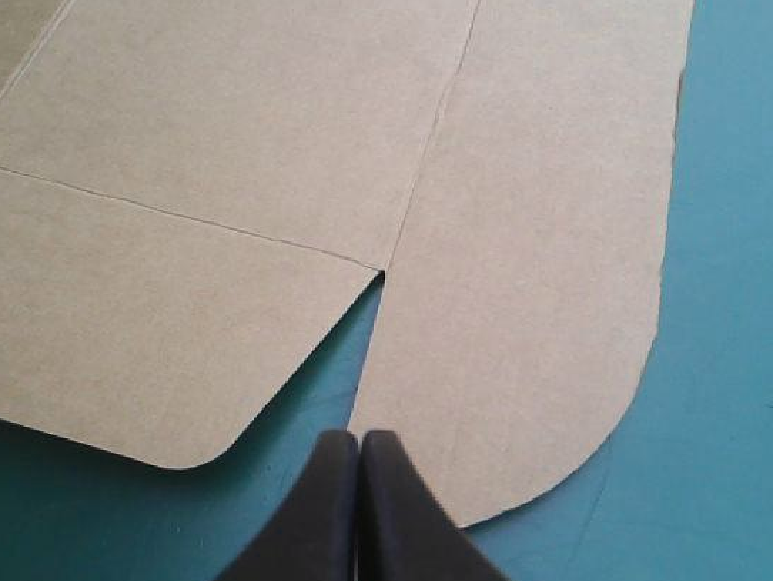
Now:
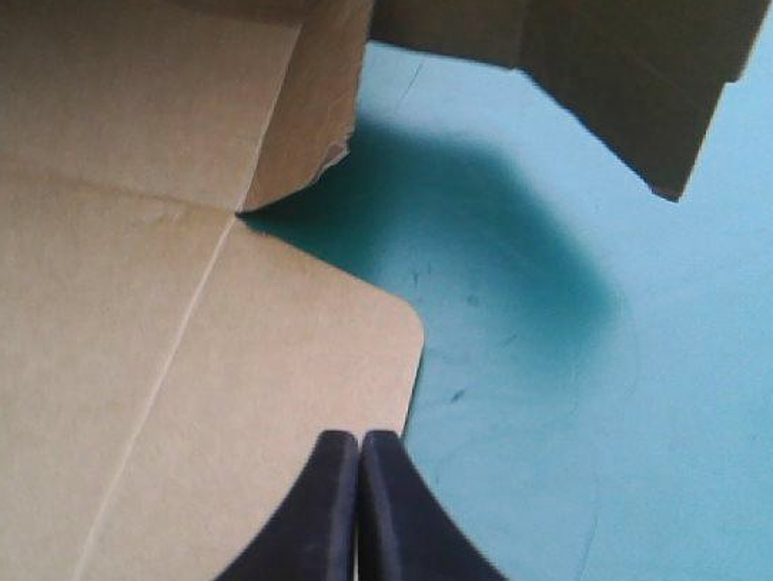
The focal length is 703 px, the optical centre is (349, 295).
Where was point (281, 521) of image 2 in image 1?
on the gripper
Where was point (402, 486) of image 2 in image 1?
on the gripper
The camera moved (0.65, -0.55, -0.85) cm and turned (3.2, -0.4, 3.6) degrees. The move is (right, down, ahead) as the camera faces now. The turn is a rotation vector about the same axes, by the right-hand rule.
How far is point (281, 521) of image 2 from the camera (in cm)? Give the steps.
Same point in image 1: it moves with the camera, so can't triangulate
Depth ≈ 8.8 cm
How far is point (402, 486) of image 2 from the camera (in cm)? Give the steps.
Same point in image 1: it moves with the camera, so can't triangulate
Depth ≈ 9.7 cm
